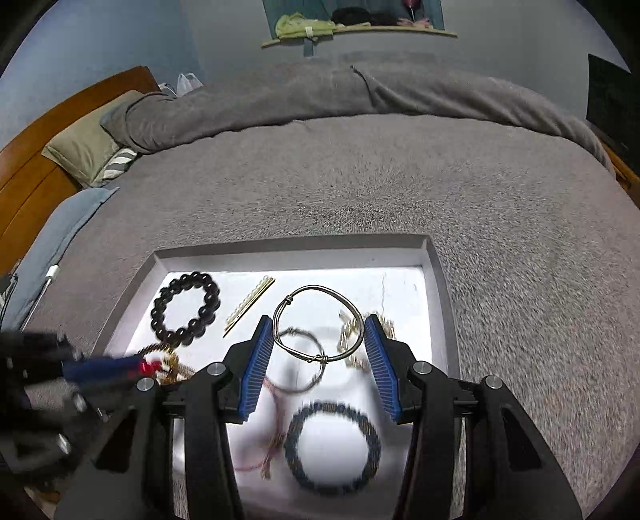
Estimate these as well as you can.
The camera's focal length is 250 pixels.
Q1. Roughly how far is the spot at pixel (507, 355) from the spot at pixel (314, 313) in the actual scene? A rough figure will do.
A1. Somewhere around 15 cm.

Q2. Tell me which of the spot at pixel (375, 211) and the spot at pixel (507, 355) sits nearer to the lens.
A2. The spot at pixel (507, 355) is closer.

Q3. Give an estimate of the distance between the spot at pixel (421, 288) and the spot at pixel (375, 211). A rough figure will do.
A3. ~11 cm

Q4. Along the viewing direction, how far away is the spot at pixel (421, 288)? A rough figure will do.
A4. Estimated at 18 cm.

